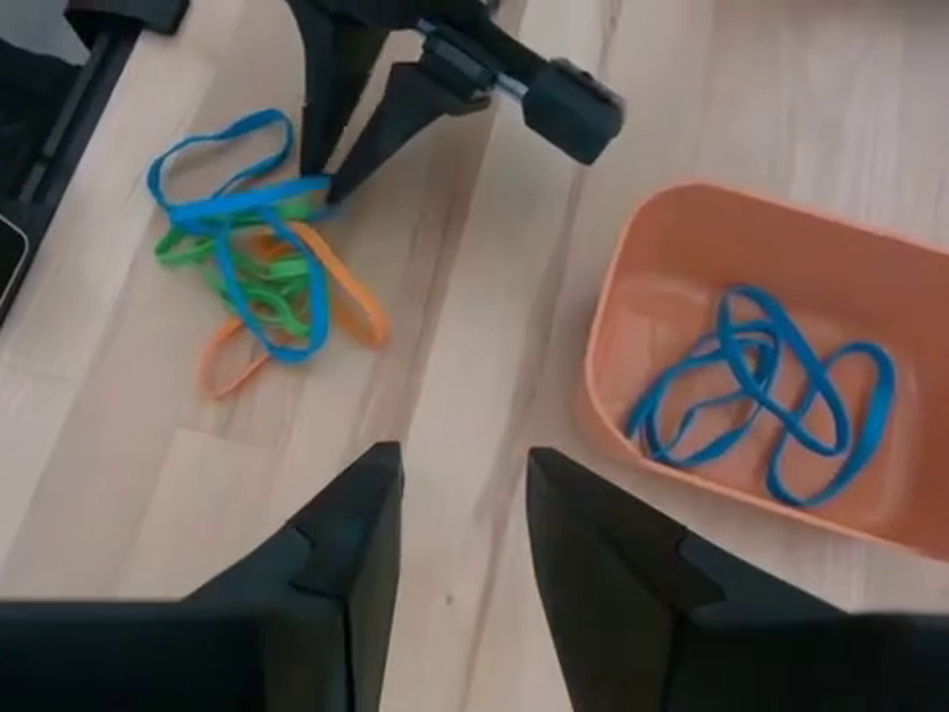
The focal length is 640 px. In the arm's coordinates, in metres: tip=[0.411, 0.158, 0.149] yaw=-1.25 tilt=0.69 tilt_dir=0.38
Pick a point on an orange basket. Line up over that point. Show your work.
Orange basket: pixel (866, 285)
Going straight down, the gripper lands at: (456, 532)
Offset right in the image ≈ 0.159 m
Offset up in the image ≈ 0.088 m
Image right, in the arm's axes = (cos(yaw), sin(yaw)) = (cos(-1.25), sin(-1.25)) = (0.315, -0.949)
Image up, in the arm's axes = (-sin(yaw), cos(yaw)) = (0.949, 0.315)
Move = offset right * image right + offset up * image up = 0.159 * (0.315, -0.949) + 0.088 * (0.949, 0.315) = (0.134, -0.123) m
New position = tip + move = (0.411, 0.158) + (0.134, -0.123) = (0.545, 0.035) m
Distance to move = sqrt(0.134^2 + (-0.123)^2) = 0.182 m
Lined up before the move (within 0.02 m)? 0.182 >= 0.02, so no
